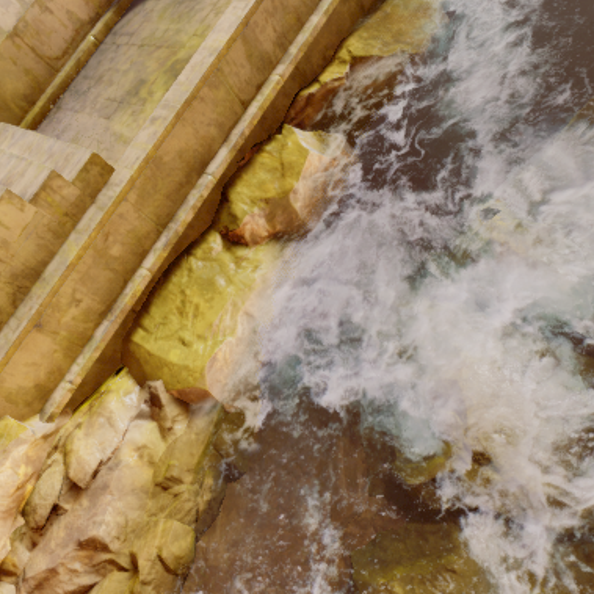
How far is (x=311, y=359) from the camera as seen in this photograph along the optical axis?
550cm

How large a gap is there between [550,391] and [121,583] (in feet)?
13.2

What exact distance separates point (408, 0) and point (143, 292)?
16.1ft

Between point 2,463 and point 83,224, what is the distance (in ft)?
7.38

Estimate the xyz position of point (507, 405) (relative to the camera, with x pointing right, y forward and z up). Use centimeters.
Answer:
(167, 390, -87)

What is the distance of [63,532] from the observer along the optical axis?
4491 millimetres

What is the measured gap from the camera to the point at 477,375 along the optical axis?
4.09 meters

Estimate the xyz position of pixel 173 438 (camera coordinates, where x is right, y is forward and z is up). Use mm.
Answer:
(-1218, 4899, -1409)

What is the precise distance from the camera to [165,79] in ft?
17.3

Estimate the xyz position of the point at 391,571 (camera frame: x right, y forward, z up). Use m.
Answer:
(0.73, 3.72, -2.12)

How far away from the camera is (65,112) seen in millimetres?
6060

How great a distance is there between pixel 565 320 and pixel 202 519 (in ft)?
12.0

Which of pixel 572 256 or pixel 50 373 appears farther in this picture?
pixel 50 373

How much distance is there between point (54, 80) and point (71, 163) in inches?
88.4

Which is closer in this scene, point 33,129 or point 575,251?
point 575,251

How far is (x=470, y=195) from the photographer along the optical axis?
584 cm

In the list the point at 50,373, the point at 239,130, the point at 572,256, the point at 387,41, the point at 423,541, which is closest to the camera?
the point at 423,541

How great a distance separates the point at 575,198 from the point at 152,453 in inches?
183

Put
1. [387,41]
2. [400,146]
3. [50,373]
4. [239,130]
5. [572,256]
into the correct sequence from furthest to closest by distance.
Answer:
[400,146] → [387,41] → [239,130] → [50,373] → [572,256]

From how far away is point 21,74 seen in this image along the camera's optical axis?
603cm

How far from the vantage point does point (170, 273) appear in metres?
5.36

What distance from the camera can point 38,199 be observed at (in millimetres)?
4423

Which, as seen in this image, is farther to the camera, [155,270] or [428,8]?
[428,8]
